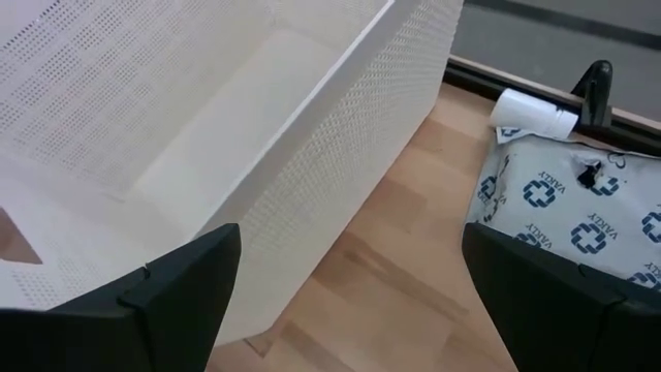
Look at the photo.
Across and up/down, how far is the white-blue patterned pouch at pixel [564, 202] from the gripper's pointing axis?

The in-plane displacement from the gripper axis to the white-blue patterned pouch at pixel [564, 202] amounts to 18.5 cm right and 5.3 cm down.

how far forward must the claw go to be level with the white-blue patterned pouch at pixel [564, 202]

The along-axis distance from the fingertips to the white-blue patterned pouch at pixel [564, 202] works out to 16.0 cm.

